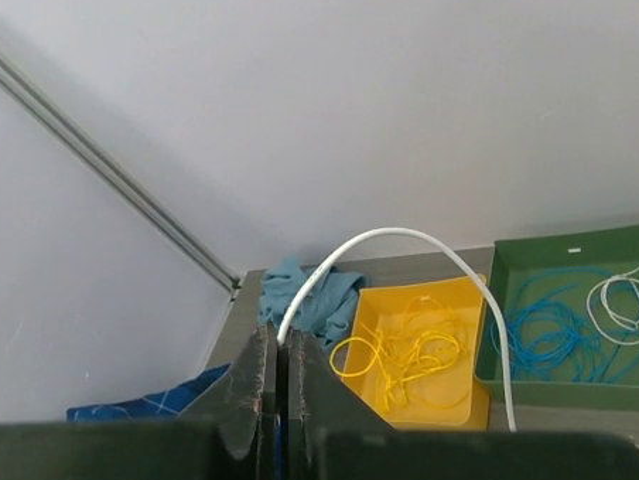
**Question:** Tell me which of the spot at pixel (x=364, y=366) and the spot at pixel (x=170, y=285) is more distant from the lens.
**Answer:** The farther one is the spot at pixel (x=170, y=285).

**Question:** The spot at pixel (x=170, y=92) — depth (centimeters)? No need to be exact.
**Answer:** Estimated at 76 cm.

**Question:** Along the viewing direction, how far away is the spot at pixel (x=243, y=78) (centimeters)? No need to be exact.
**Answer:** It's about 69 cm away.

**Question:** Give the depth of the spot at pixel (x=470, y=307) relative to the camera. Use centimeters. No need to be exact.
**Answer:** Its depth is about 75 cm.

**Question:** Determine the distance from the spot at pixel (x=470, y=307) to the spot at pixel (x=157, y=87). Use centimeters. No need to be exact.
**Answer:** Looks like 52 cm.

